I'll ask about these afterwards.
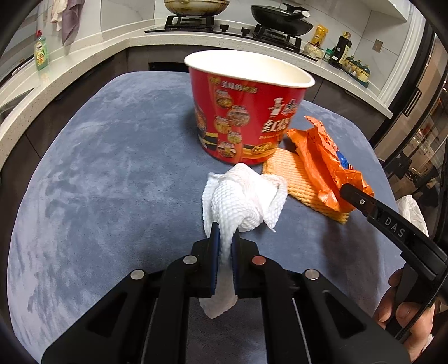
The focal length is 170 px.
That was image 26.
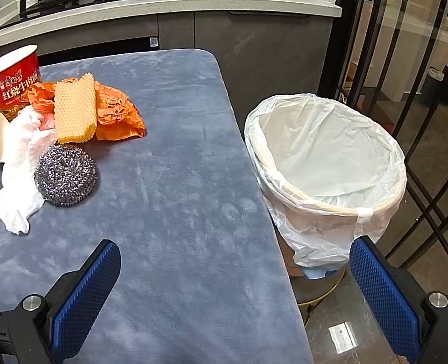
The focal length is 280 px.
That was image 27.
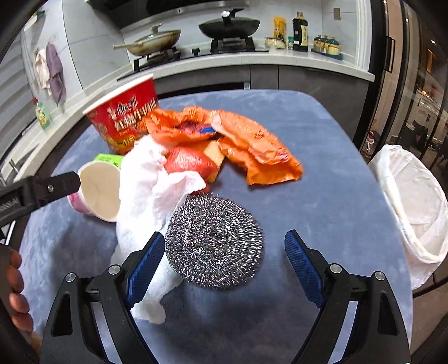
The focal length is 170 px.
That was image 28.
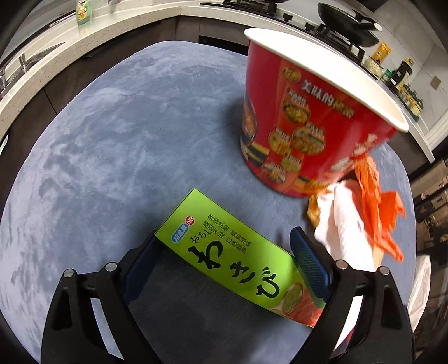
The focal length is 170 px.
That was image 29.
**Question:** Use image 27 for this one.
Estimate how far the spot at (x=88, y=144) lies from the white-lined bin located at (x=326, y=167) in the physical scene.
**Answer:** 44 centimeters

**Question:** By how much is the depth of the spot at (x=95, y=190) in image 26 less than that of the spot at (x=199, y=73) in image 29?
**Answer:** 6 centimeters

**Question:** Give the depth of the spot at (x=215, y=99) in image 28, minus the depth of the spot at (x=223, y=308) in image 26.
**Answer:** 27 centimeters

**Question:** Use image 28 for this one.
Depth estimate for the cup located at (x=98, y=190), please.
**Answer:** 15 centimeters

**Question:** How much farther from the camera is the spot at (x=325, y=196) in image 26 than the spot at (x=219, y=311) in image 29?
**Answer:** 7 centimeters

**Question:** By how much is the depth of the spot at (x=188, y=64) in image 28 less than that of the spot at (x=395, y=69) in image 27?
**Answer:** 15 centimeters

